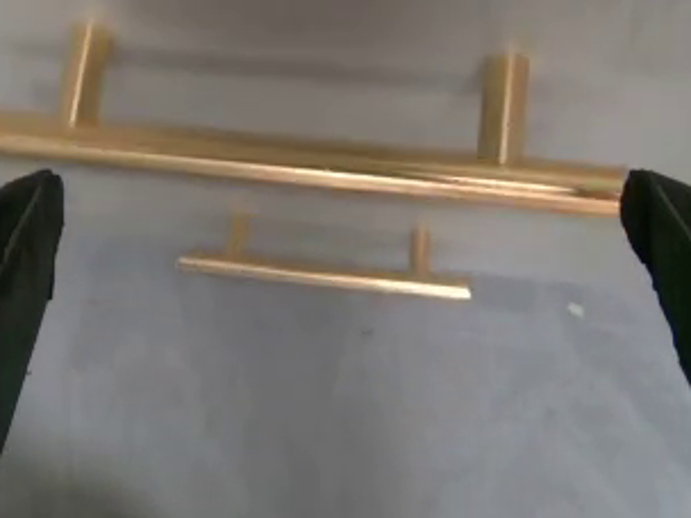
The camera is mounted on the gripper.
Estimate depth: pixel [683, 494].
22.1 inches
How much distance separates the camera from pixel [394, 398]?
22.9 inches
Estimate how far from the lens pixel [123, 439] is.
23.1 inches
